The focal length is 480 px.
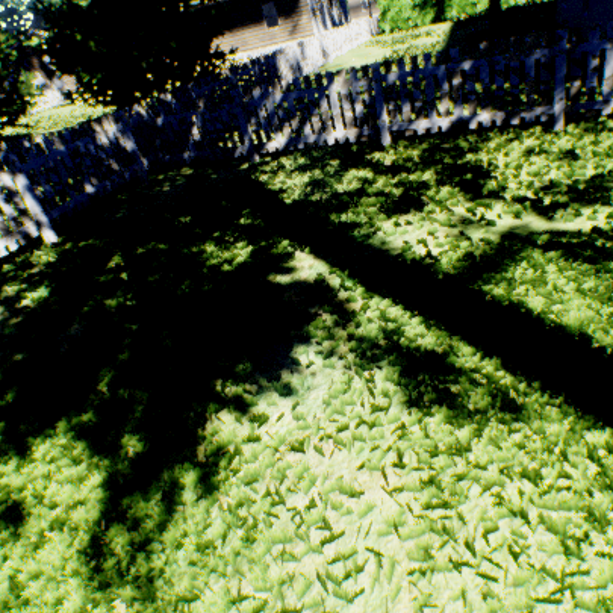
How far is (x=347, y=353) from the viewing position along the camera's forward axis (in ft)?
12.2

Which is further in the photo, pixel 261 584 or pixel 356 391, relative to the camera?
pixel 356 391

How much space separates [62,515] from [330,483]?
1.60 metres

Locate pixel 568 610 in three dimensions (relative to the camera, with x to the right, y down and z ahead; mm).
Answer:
(1016, 1164, 1999)

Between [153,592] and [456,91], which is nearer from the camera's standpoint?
[153,592]

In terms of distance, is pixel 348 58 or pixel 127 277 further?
pixel 348 58

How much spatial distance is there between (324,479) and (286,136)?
7.26 m

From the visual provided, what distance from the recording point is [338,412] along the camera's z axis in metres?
3.22

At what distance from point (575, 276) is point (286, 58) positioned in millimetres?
16020

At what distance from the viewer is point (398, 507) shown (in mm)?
2598

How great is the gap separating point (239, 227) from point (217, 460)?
12.6 ft

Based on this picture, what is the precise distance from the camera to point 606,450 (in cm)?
258

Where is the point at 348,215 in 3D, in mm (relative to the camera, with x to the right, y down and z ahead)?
(520, -1140, 5858)

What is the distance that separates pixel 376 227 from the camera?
5347 mm

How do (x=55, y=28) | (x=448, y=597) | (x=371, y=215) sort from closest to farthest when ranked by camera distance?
1. (x=448, y=597)
2. (x=371, y=215)
3. (x=55, y=28)

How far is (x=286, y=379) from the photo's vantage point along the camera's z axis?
364 cm

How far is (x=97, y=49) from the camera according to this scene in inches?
437

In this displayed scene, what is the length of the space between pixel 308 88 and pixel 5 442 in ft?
22.6

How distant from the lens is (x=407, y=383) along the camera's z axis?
328 centimetres

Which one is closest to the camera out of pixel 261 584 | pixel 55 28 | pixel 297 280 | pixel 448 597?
pixel 448 597

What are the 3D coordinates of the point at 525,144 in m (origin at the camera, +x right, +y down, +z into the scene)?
(3.17, -2.36, 6.79)

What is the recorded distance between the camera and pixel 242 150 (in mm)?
9276

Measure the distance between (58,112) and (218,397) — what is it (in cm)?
3880
